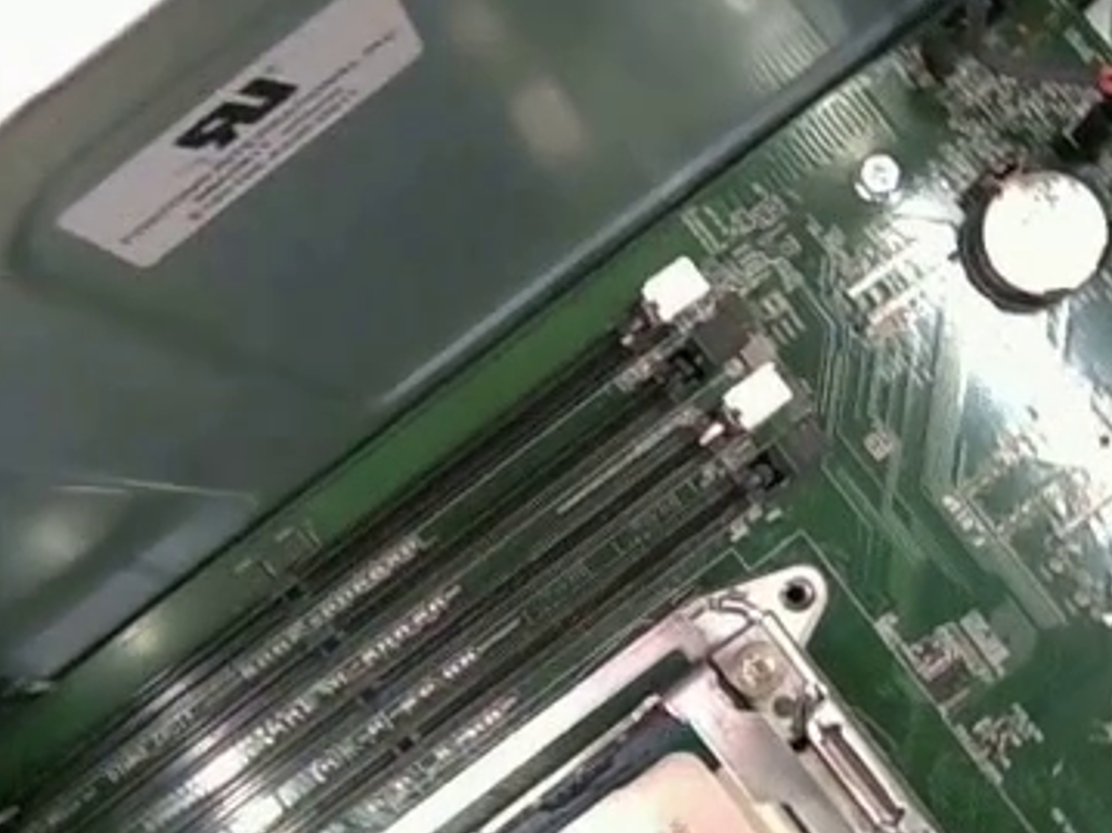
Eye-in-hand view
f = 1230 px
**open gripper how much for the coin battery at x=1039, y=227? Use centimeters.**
About 2.3 centimeters, judging by the image.

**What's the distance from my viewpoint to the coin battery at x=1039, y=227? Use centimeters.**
That's 19.5 centimeters.

